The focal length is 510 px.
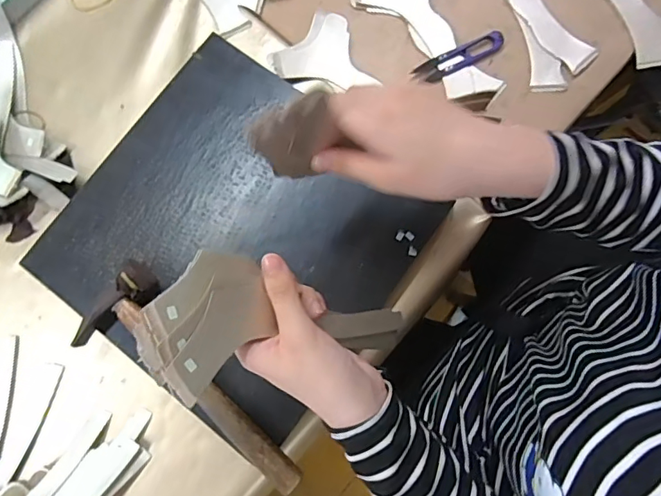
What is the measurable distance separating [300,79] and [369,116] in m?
0.216

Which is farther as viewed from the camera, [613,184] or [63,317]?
[63,317]

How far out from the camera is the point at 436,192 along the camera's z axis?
1.084 feet

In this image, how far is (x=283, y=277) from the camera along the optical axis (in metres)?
0.327

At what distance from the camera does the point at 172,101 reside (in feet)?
1.655

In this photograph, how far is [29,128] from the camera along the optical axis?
1.660 ft

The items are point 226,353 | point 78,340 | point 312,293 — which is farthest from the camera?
point 78,340

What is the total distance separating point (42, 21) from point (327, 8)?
0.998ft

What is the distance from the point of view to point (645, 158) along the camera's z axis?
0.347m

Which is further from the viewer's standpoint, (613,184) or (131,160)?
(131,160)

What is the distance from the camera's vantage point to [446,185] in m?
0.328

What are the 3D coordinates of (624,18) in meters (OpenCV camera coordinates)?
(0.301, -0.234, 0.514)

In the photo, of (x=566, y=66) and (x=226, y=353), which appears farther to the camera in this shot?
(x=566, y=66)

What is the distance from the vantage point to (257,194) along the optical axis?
48.0 cm

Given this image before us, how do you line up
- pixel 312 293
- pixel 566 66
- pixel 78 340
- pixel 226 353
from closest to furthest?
pixel 226 353 < pixel 312 293 < pixel 78 340 < pixel 566 66

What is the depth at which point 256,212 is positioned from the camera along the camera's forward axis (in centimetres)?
47.8

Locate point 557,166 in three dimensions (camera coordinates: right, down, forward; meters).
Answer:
(0.144, -0.052, 0.319)

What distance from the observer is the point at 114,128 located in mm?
526

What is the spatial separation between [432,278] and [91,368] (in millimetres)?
334

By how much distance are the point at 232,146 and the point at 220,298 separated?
221 millimetres

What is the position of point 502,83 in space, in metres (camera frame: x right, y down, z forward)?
(0.174, -0.167, 0.511)

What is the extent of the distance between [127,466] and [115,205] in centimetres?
24.1

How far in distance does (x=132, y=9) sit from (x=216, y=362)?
432 mm
